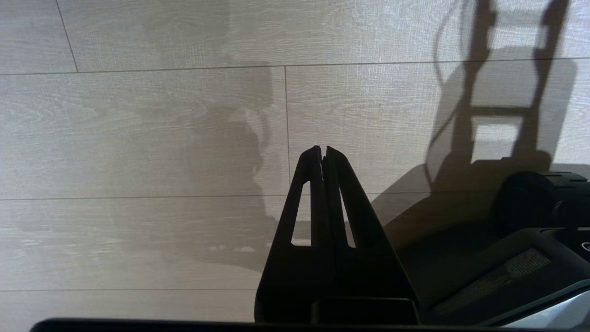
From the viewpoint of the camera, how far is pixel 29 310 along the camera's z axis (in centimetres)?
59.1

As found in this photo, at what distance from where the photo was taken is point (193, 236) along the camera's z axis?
51.5 cm

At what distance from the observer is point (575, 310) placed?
0.24 m

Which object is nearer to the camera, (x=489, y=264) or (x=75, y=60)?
(x=489, y=264)

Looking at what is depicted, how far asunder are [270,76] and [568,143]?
1.462 ft

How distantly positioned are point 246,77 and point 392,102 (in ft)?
0.68

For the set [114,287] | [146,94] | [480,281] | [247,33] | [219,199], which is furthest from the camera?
[114,287]

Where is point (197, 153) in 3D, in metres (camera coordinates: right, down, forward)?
(-0.150, -0.022, 0.456)

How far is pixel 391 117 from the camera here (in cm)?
42.8

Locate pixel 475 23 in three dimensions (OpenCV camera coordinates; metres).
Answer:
(0.228, -0.184, 0.378)

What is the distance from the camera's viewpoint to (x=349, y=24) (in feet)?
1.25

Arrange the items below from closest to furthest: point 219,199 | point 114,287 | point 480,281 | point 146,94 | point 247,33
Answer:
point 480,281
point 247,33
point 146,94
point 219,199
point 114,287

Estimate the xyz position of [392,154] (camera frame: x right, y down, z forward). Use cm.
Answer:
(14.5, -2.1, 45.1)

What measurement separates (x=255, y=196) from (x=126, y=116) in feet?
0.73

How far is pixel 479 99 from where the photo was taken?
0.42 metres

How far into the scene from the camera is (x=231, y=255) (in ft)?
1.74

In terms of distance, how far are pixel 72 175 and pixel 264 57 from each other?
0.36 m

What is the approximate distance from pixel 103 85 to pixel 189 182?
0.597 ft

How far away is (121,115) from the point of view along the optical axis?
1.428 ft

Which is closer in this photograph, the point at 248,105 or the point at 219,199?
the point at 248,105

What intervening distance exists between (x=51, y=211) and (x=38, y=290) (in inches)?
7.66

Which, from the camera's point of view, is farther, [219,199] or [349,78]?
[219,199]

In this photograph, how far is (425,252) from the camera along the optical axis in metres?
0.47
